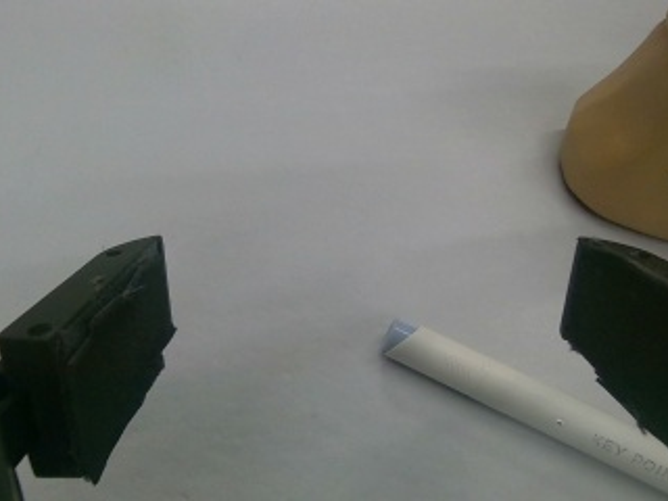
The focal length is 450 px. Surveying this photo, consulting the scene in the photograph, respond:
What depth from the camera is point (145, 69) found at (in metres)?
0.191

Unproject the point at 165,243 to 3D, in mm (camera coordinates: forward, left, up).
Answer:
(147, 55, 2)

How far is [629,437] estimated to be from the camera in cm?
13.0

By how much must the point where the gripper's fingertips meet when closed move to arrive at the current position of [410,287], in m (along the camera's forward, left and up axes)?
(0.044, -0.020, -0.010)

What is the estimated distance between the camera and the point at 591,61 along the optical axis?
26.1cm

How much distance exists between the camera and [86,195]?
0.500 ft

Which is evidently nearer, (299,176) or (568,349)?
(568,349)

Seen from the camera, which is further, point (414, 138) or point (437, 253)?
point (414, 138)

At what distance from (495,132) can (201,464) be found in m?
0.180

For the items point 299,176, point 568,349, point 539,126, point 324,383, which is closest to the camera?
point 324,383

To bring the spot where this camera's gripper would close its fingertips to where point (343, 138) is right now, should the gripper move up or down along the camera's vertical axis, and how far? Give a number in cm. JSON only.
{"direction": "up", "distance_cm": 4.9}

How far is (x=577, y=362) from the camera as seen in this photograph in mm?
151

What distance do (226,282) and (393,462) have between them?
72 mm

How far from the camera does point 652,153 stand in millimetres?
160

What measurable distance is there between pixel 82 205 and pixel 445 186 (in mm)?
135

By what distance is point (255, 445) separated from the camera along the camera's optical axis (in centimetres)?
12.0

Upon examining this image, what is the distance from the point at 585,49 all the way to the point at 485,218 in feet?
0.534

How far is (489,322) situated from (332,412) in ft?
0.204

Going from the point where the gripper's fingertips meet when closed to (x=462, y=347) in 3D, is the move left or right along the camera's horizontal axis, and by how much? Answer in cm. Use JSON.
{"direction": "right", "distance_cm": 3.2}

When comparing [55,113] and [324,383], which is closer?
[324,383]

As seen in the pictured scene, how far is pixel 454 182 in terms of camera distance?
0.612 feet

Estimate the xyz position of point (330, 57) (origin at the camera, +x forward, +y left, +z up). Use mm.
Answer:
(219, 2, 93)

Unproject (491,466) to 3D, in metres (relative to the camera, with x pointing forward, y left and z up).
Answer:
(0.128, -0.044, -0.061)

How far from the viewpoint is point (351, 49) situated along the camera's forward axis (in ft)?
0.741

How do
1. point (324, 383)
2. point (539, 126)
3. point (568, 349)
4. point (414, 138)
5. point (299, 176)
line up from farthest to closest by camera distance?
point (539, 126)
point (414, 138)
point (299, 176)
point (568, 349)
point (324, 383)

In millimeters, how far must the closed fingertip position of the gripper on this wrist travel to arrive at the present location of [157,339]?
51

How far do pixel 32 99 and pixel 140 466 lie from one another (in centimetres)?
14.6
